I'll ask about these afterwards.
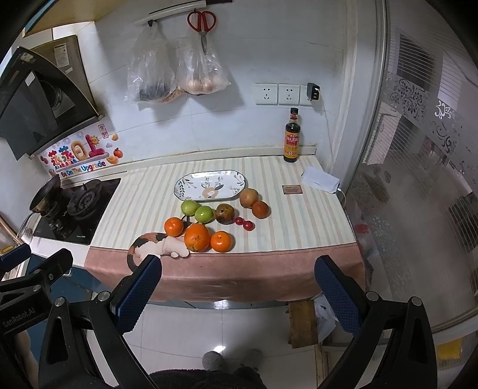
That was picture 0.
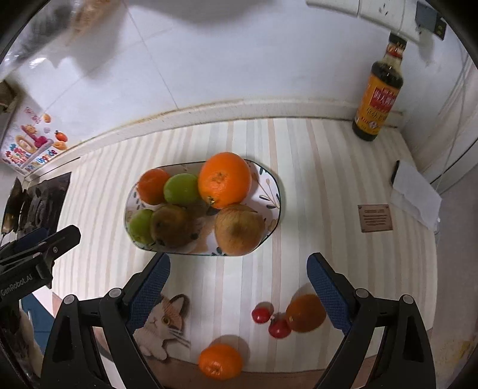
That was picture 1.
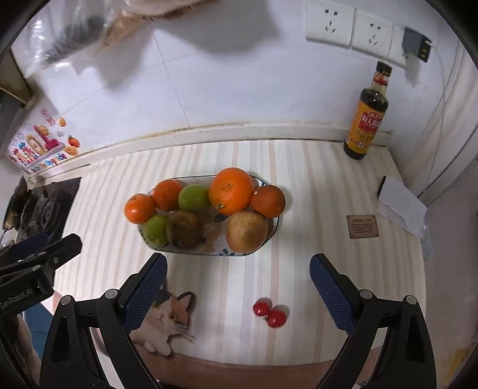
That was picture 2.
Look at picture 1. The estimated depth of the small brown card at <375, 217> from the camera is 25.6 cm.
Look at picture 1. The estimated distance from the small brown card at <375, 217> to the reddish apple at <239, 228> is 24.3 cm.
